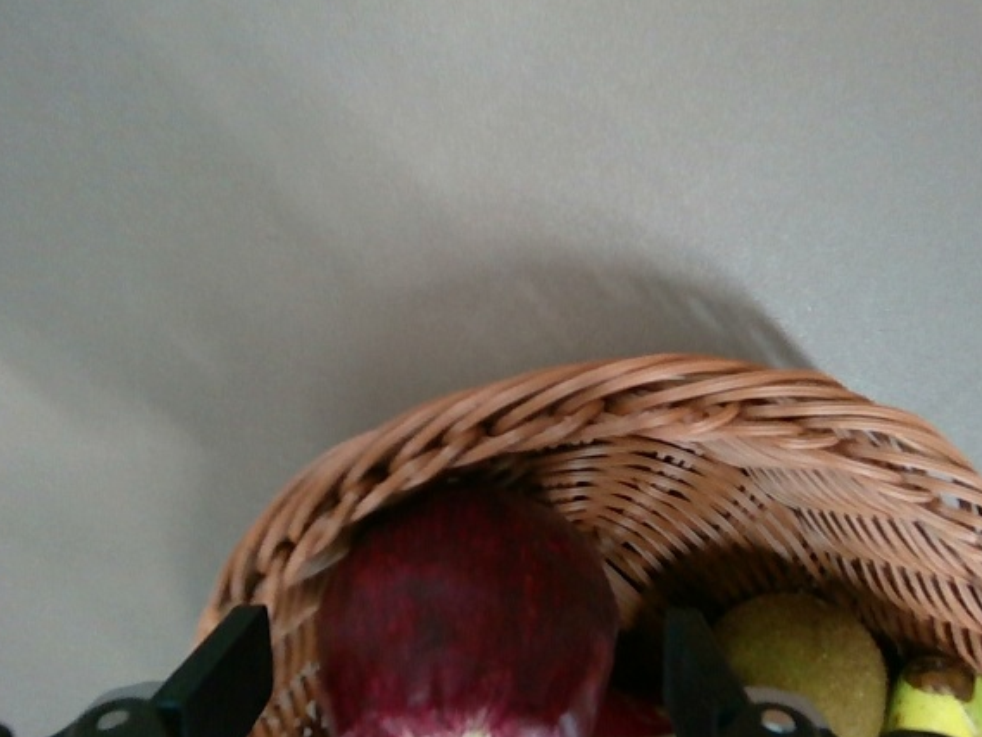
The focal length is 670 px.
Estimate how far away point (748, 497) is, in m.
0.208
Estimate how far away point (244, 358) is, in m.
0.207
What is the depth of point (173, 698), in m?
0.114
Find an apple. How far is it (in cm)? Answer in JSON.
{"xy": [465, 637], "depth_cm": 13.1}
